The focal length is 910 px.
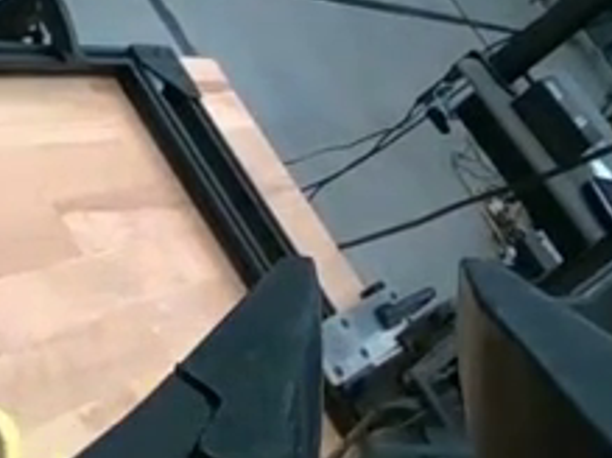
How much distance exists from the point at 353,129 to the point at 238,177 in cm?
263.1

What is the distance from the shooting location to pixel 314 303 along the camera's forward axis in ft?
0.305

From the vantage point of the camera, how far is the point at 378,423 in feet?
2.450

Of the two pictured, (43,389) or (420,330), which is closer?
(43,389)

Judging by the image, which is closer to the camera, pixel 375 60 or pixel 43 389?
pixel 43 389

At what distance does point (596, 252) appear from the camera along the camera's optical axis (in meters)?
0.627

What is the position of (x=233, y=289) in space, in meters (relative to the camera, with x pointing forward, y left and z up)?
(0.750, 0.059, -0.047)

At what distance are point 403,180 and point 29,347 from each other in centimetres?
285.9

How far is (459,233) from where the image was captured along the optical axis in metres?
3.437

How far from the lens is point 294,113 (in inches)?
123.17

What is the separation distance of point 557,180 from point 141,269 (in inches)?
25.92

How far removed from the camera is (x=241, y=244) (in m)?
0.773

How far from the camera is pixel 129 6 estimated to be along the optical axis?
108.48 inches

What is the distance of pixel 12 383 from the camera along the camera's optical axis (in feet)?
1.756

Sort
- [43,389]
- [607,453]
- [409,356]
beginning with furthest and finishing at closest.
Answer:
1. [409,356]
2. [43,389]
3. [607,453]

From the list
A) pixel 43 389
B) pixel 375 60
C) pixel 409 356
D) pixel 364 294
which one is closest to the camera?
pixel 43 389

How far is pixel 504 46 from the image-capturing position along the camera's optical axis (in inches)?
47.79

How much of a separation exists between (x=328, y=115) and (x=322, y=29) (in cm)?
66.4

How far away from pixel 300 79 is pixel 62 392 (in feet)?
9.328

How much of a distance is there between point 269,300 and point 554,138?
113.1 cm

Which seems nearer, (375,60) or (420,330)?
(420,330)

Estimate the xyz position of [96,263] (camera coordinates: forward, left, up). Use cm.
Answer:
(64.5, 14.8, -2.3)

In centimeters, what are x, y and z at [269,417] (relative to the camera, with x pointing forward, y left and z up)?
(6.9, 0.3, -1.4)
